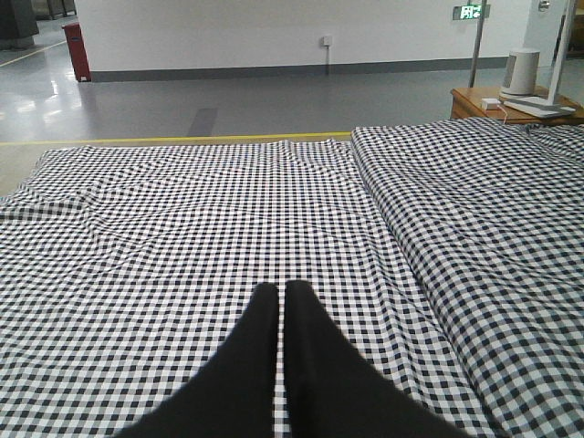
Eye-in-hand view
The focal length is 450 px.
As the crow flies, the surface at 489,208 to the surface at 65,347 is 32 in.
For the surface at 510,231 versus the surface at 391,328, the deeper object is the surface at 510,231.
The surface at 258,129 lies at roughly 126 in from the camera.
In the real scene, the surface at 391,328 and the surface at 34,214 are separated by 35 in, point to point.
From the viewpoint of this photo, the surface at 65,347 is 29 in away.
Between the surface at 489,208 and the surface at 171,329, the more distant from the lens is the surface at 489,208.
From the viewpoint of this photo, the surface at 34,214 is 44 in away.
